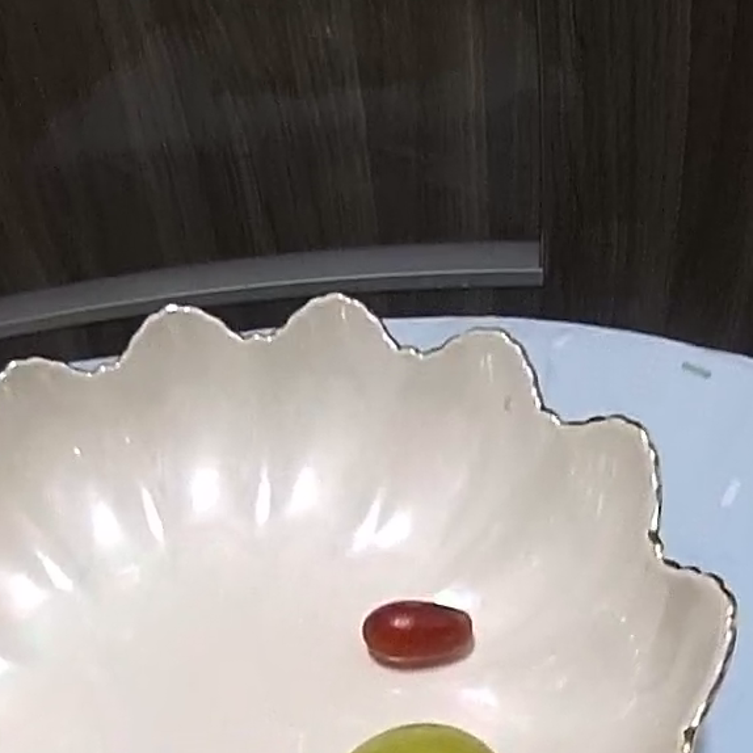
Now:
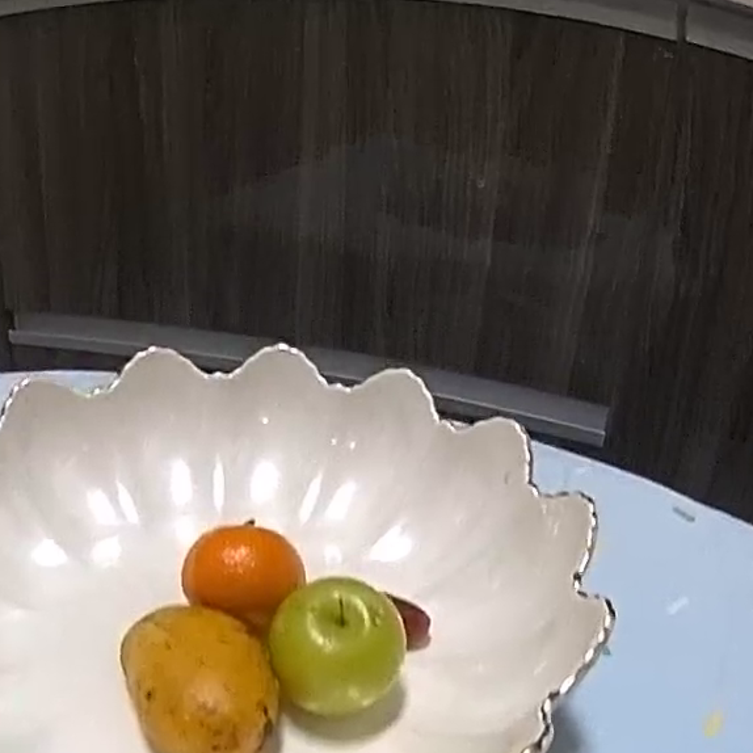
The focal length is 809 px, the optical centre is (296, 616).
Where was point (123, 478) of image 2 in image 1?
[35, 538]
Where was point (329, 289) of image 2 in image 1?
[191, 200]
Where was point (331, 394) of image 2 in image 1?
[249, 350]
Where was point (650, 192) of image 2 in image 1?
out of view
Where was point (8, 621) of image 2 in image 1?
out of view
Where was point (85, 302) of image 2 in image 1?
out of view
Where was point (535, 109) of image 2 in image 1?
out of view
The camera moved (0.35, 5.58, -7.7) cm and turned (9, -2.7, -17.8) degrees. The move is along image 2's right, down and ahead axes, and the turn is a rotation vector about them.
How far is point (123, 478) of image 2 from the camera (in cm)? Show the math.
Same point in image 1: (35, 538)
Lens distortion: too large to triangulate
Depth by eye ≈ 37.7 cm
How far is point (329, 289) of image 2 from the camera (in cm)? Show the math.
Same point in image 1: (191, 200)
Lens distortion: too large to triangulate
Depth by eye ≈ 63.2 cm
